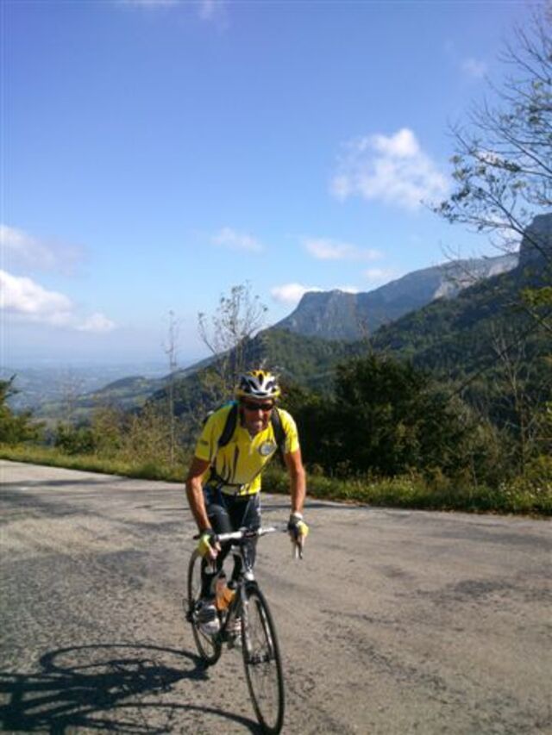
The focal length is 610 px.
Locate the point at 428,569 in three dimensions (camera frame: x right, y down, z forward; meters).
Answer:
(1.60, 2.12, 6.43)

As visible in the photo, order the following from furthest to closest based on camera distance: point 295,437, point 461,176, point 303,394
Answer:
point 303,394
point 461,176
point 295,437

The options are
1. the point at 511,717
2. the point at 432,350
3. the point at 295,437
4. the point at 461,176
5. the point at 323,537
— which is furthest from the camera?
the point at 432,350

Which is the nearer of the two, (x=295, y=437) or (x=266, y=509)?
(x=295, y=437)

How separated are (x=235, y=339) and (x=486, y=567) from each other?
1527cm

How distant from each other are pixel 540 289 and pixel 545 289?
89mm

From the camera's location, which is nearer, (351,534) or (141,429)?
(351,534)

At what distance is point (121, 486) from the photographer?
14.7 meters

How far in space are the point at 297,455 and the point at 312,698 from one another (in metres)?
1.57

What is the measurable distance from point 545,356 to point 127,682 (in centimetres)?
1288

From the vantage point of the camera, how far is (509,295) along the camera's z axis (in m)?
13.2

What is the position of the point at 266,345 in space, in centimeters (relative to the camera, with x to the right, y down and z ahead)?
(-33, -81, 2220)

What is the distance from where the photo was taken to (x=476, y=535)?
7652mm

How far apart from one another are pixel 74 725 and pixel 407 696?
2.11m

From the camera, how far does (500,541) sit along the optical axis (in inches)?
287

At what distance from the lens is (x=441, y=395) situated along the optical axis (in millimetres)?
23969

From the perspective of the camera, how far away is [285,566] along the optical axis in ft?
22.6

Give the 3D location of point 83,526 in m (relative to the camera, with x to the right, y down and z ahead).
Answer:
(-3.09, 2.56, 9.83)

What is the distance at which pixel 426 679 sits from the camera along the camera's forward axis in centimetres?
407

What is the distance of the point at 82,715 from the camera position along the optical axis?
3973 millimetres

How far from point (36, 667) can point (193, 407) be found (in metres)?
23.1

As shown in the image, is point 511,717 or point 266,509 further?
point 266,509

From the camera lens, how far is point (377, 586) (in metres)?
6.00
